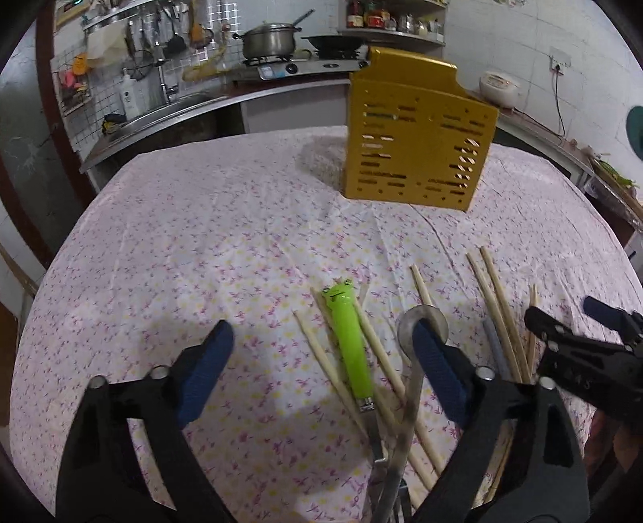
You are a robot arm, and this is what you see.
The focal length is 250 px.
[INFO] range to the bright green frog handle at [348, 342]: 15 cm.
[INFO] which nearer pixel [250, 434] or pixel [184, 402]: Pixel [184, 402].
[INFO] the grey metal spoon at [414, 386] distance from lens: 13 cm.
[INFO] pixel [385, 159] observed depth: 23 cm.
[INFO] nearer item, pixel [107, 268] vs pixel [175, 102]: Pixel [107, 268].
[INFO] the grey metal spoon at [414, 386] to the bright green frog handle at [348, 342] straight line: 5 cm.
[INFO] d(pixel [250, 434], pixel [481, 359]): 17 cm.
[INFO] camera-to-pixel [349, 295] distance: 17 cm.
